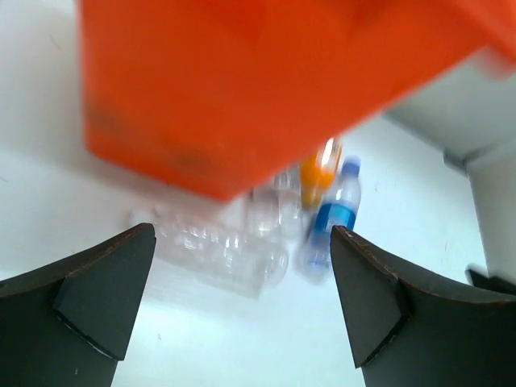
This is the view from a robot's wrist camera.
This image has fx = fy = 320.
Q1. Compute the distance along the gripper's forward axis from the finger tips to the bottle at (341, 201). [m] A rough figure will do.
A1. 0.25

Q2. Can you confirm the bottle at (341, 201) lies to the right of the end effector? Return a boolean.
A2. True

